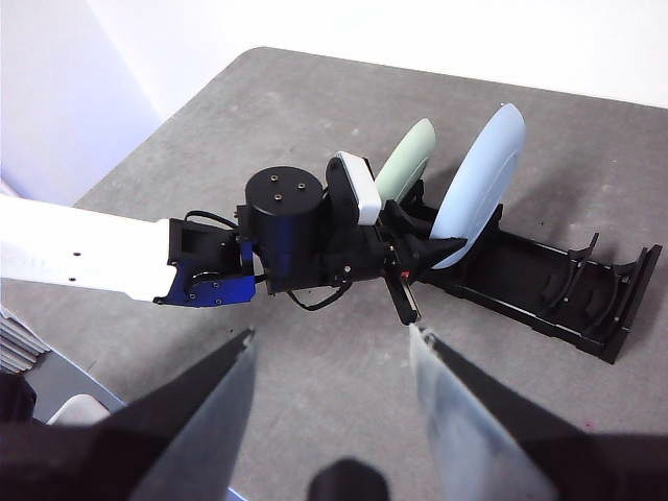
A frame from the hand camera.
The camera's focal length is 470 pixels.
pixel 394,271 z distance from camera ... 0.430 m.
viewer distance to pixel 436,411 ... 0.110 m.
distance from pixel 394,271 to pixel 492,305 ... 0.219 m.
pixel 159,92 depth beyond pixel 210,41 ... 0.327 m.
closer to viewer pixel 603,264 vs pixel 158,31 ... Pixel 603,264.
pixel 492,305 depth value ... 0.591 m.
